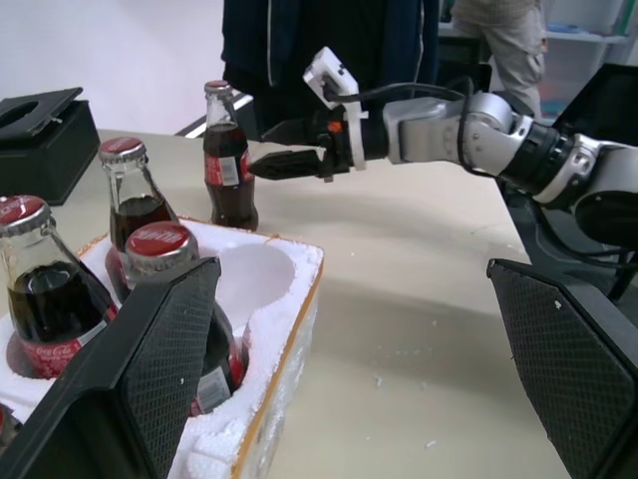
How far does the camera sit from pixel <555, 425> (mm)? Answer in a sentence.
The camera sees pixel <555, 425> at a depth of 75 millimeters.
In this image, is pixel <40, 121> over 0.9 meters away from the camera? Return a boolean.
false
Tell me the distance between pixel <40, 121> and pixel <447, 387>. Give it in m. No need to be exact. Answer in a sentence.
Between pixel <40, 121> and pixel <447, 387>, the distance is 0.57 meters.
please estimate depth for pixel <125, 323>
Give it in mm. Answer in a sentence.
Seen from the camera, pixel <125, 323> lies at a depth of 66 millimeters.
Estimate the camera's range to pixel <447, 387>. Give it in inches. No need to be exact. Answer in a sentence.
In camera coordinates, pixel <447, 387> has a depth of 12 inches.
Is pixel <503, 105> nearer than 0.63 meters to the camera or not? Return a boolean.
true
